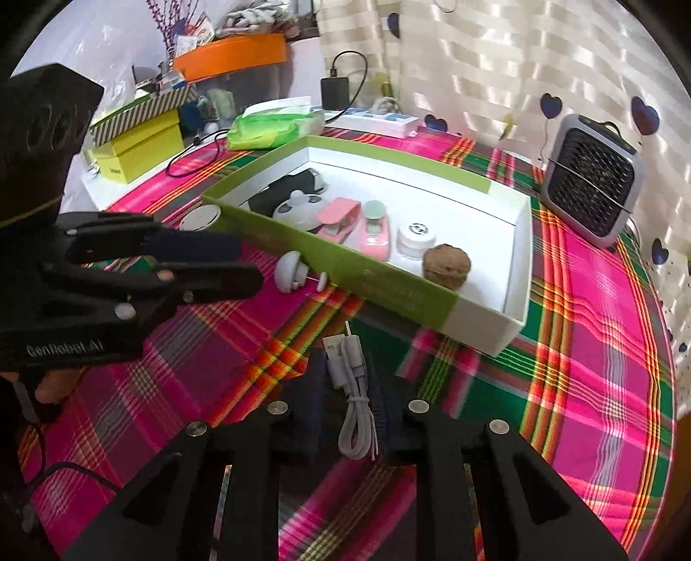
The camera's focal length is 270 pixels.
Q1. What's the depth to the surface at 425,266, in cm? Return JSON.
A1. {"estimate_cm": 15.3}

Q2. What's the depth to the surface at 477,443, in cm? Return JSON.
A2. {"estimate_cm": 6.3}

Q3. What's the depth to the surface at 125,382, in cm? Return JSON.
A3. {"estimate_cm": 12.0}

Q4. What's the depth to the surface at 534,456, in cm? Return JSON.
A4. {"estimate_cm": 4.8}

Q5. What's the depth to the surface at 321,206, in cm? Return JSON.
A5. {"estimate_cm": 19.2}

